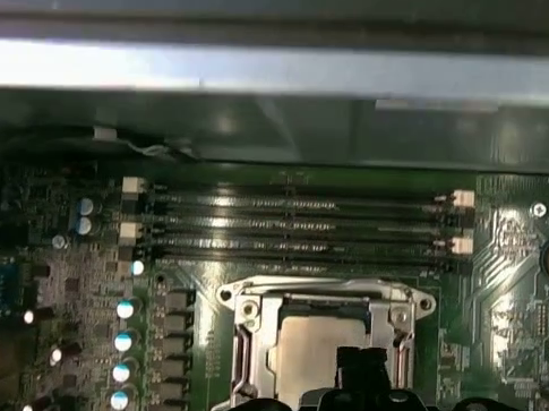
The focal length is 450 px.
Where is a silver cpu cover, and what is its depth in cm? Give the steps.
Position in the image: (293, 320)
Edge pixels: (234, 341), (413, 346)
Apparent size = √((413 - 234)² + (346 - 341)²) = 179 px
Actual size ≈ 8.2 cm
Distance from the camera = focal length · actual size / apparent size = 450 · 8.2 / 179 = 20.6 cm
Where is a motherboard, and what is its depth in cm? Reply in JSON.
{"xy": [172, 292], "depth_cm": 20.7}
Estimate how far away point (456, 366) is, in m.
0.209
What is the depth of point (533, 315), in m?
0.210
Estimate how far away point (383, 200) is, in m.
0.212
